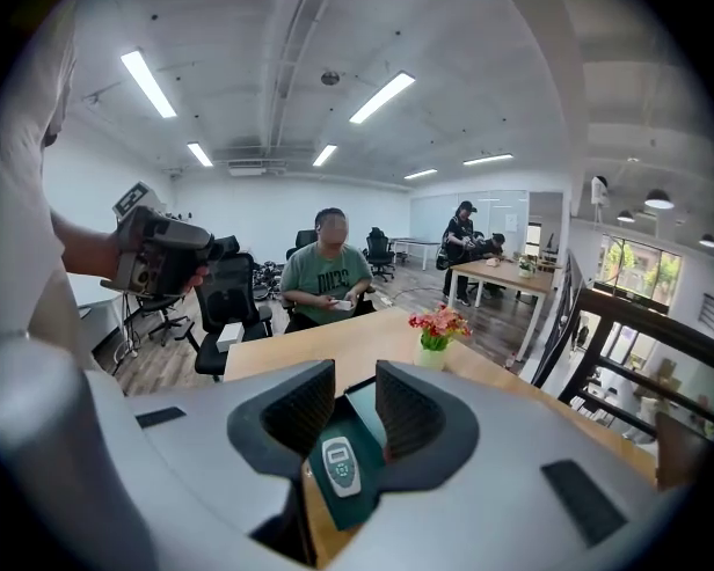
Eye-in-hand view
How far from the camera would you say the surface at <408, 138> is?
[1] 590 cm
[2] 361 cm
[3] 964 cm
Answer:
[2] 361 cm
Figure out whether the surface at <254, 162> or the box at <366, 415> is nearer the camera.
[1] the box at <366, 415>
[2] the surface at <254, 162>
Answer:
[1] the box at <366, 415>
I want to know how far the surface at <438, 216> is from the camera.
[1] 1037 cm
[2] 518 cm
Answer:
[2] 518 cm
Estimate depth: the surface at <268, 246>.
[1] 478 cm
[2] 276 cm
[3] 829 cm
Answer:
[1] 478 cm
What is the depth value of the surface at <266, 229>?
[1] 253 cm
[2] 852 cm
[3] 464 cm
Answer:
[3] 464 cm
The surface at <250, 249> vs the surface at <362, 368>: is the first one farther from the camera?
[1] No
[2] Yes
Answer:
[2] Yes
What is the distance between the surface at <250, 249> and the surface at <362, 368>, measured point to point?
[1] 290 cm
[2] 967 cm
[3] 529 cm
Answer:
[3] 529 cm
